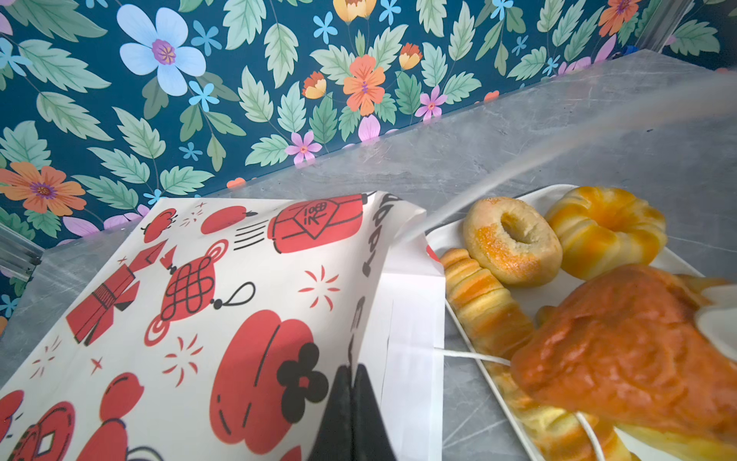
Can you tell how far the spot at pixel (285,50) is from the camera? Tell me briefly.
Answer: Somewhere near 35 cm.
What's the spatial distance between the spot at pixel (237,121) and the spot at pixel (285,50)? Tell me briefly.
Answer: My estimate is 12 cm.
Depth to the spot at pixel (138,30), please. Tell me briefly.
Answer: It's roughly 29 cm from the lens.
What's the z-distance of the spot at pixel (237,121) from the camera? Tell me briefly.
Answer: 39 cm or so.
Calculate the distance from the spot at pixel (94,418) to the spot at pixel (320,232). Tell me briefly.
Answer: Straight line: 15 cm.
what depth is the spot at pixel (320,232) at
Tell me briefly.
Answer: It's roughly 15 cm from the lens.
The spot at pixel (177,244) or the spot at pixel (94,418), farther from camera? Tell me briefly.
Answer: The spot at pixel (177,244) sits farther back.
